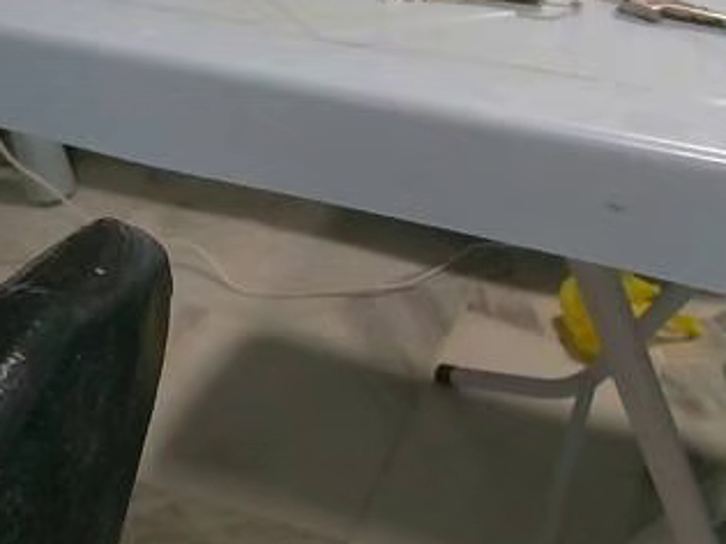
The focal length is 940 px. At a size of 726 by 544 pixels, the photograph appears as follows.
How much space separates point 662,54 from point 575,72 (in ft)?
0.11

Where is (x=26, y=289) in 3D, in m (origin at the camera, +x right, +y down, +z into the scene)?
(-0.028, 0.001, 0.079)

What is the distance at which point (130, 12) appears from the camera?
0.31 m

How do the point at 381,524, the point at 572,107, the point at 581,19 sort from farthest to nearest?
the point at 381,524, the point at 581,19, the point at 572,107

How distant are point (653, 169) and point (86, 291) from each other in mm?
186

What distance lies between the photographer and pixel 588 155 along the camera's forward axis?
24.2 cm

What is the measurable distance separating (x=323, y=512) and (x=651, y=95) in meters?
0.84

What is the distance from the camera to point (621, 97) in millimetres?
259

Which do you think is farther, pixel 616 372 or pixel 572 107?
pixel 616 372

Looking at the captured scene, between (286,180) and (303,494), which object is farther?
(303,494)

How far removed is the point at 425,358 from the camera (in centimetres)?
122.4

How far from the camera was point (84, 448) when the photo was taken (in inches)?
3.00

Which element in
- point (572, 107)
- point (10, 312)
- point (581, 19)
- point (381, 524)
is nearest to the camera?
point (10, 312)

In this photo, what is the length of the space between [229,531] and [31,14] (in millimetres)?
796

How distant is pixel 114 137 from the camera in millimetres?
302

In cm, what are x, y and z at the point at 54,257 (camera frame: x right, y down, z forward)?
(-2.9, -0.2, 8.9)

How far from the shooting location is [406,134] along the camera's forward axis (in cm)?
26.0

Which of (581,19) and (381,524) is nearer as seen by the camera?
(581,19)

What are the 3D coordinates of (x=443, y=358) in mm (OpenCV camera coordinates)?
(104, 110, 1223)

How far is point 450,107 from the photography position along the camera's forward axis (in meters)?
0.25

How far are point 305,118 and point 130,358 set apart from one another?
18.9cm

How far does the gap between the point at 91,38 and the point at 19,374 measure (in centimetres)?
24.5

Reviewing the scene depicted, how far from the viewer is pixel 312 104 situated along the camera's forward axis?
26.7 cm
